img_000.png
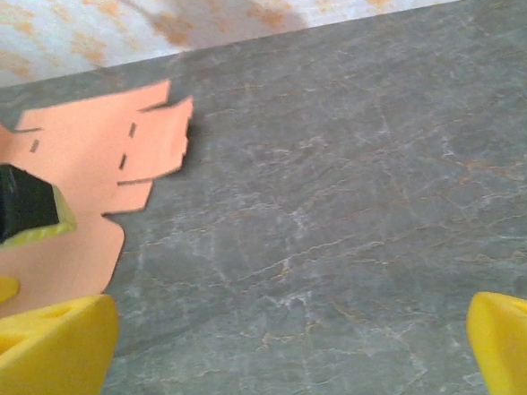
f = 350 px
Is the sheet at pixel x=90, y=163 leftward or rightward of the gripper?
left
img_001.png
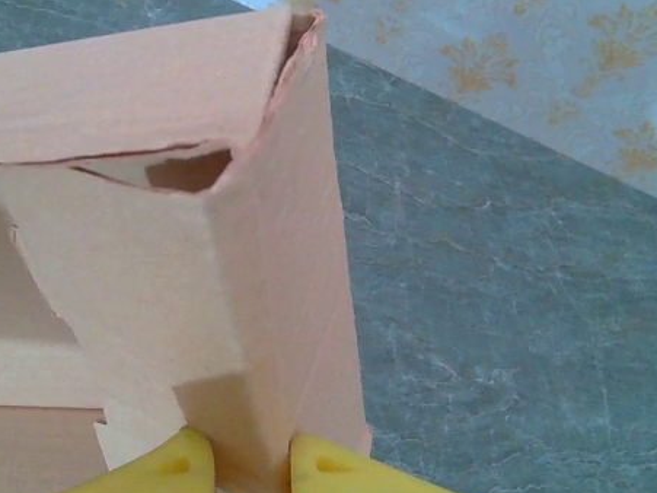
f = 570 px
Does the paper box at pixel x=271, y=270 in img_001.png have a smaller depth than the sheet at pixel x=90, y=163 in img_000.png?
yes
